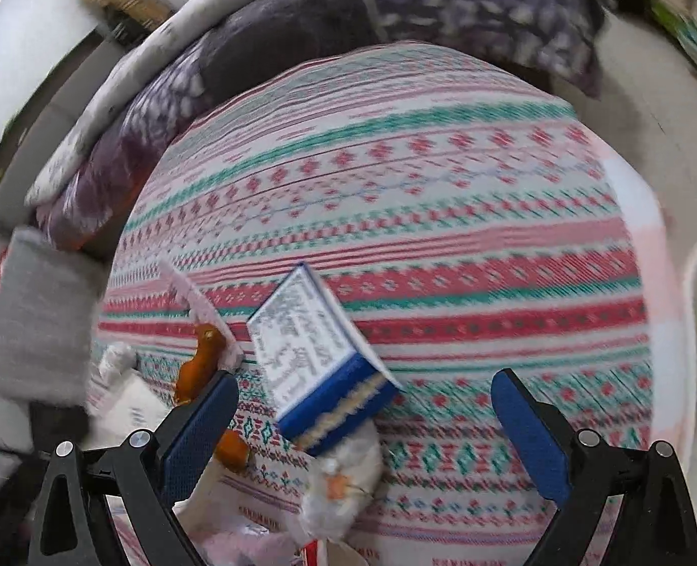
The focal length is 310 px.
Please tell me the depth of the spot at pixel 368,547 as seen from the camera. Give it in centimeters.
13.2 cm.
Please tell me the depth of the spot at pixel 158,133 as seen from the camera. Give it in centimeters.
43.6 cm.
Please tell me the depth of the spot at pixel 250,122 as seen from the camera. Give it in centimeters.
30.5 cm.
Please tell me the depth of the spot at pixel 248,357 as seen from the camera. Give it in centimeters.
20.9 cm.
Please tell me the depth of the spot at pixel 464,420 as seen from the camera. Give it in centimeters.
13.8 cm.
Please tell me the depth of the spot at pixel 379,276 as seen from the camera. Give it in centimeters.
18.4 cm.
